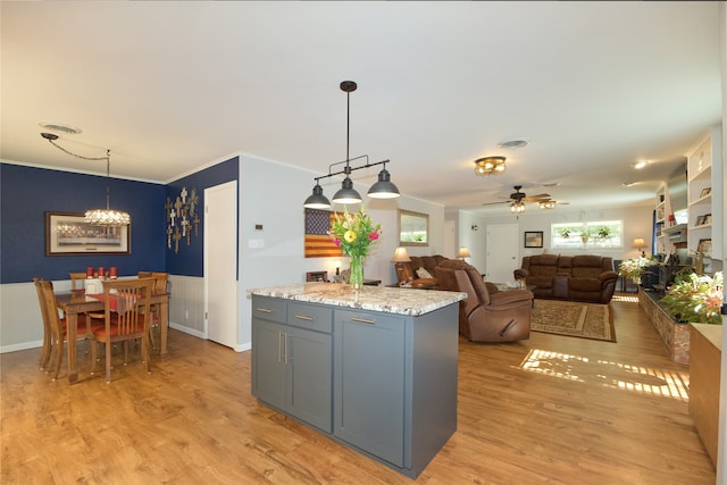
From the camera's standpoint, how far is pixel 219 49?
1.84 meters

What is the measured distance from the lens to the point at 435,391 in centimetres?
194

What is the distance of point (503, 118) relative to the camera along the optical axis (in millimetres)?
2852

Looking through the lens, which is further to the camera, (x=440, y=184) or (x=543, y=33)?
(x=440, y=184)

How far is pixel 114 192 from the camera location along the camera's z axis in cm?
493

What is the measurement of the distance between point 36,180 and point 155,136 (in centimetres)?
247

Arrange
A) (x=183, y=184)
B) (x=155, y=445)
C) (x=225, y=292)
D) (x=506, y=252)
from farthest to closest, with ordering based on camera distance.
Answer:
(x=506, y=252) > (x=183, y=184) > (x=225, y=292) > (x=155, y=445)

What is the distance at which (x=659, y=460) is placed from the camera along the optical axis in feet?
6.19

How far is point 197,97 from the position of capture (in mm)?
2426

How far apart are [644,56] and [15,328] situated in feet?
22.3

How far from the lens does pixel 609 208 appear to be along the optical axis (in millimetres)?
9023

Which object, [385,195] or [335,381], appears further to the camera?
[385,195]

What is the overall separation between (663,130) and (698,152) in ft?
2.92

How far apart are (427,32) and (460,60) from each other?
37cm

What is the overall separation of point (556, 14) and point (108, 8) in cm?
209

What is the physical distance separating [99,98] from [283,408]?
2.71m

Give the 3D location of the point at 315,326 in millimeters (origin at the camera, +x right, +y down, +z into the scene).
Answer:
(-316, 550, 2109)

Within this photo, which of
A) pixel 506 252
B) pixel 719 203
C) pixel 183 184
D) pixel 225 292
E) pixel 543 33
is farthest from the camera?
pixel 506 252

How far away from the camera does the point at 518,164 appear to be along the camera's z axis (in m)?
4.35

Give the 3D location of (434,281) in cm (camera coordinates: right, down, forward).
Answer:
(127, 69, 577)

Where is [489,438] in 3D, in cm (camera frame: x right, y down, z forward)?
(82, 128, 211)

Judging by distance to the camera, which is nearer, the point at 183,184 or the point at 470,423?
the point at 470,423

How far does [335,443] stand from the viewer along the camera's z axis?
206cm
